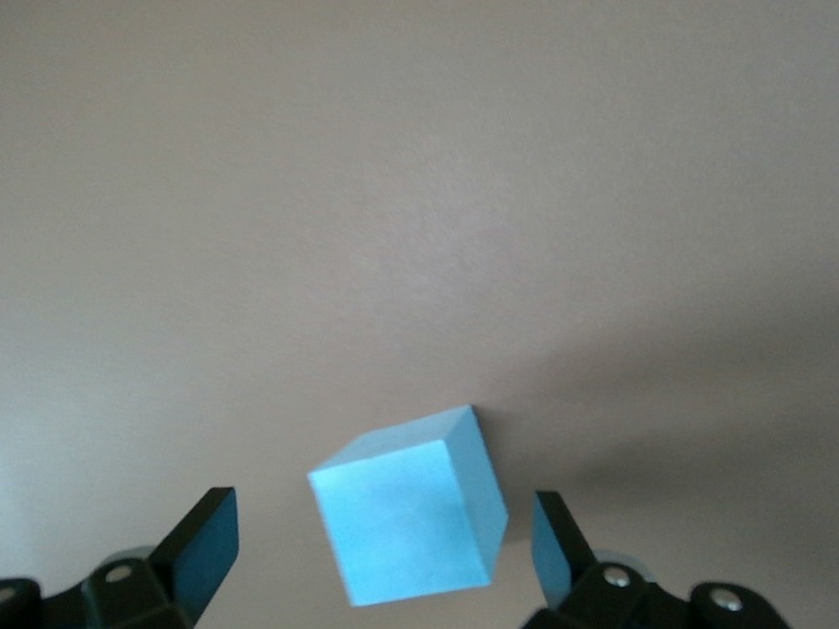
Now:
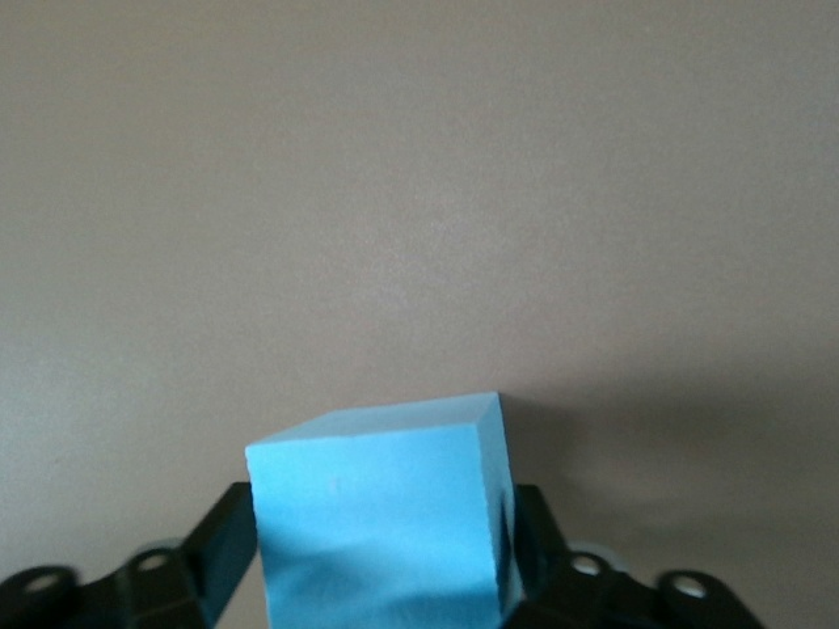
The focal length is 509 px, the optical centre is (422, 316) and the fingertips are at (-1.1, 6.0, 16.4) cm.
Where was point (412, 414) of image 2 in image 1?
[411, 432]
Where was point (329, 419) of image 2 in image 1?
[357, 444]
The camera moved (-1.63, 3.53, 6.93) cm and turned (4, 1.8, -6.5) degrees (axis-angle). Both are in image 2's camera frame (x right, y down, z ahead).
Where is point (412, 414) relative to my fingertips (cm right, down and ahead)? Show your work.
Match in image 1: (411, 432)
Lens distortion: small
Corrected for the turn = (411, 432) rotated by (-4, -1.8, 6.5) degrees = (379, 467)
Parallax in y = 467 - 414 = 53 px
Pixels from centre = 467 - 316 = 151 px
Depth = (focal length · move down - pixels from centre · move ahead) / parallax = (509 · 3.53 - 151 · 6.93) / 53 = (1796.77 - 1046.43) / 53 = 750.34 / 53 = 14.2 cm
Right of the camera = (x - centre x) · depth / focal length = (412 - 422) · 14.2 / 509 = -0.3 cm
Down from the camera = (y - centre y) · depth / focal length = (414 - 316) · 14.2 / 509 = 2.7 cm
Offset = (right, down, depth) - fingertips = (-0.3, 2.7, 14.2) - (-1.1, 6.0, 16.4) = (0.8, -3.3, -2.2) cm
Would the fingertips close on that exact spot? no
